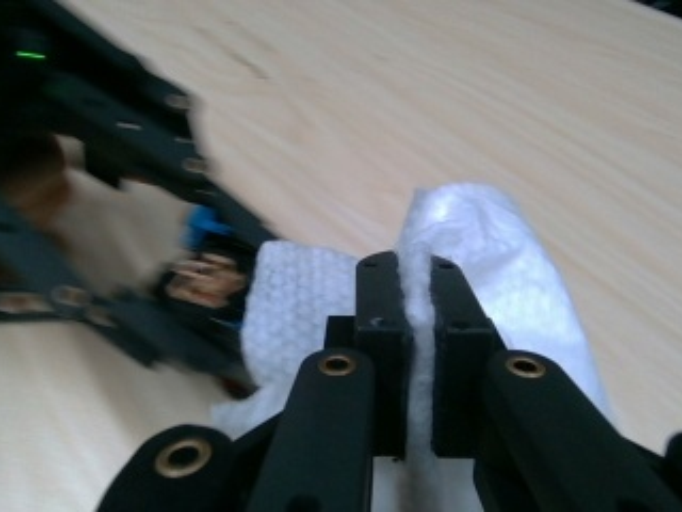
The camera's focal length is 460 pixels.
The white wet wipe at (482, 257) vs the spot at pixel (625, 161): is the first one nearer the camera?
yep

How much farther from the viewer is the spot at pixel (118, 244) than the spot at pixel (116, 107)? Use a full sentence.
Along the optical axis, the spot at pixel (118, 244) is offset behind the spot at pixel (116, 107) by 7.6 centimeters.

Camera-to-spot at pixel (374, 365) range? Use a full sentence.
Measured from the camera, the spot at pixel (374, 365) is 7.3 centimeters away.

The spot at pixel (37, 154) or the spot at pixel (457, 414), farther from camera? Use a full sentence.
Between the spot at pixel (37, 154) and the spot at pixel (457, 414), the greater distance from the camera belongs to the spot at pixel (37, 154).

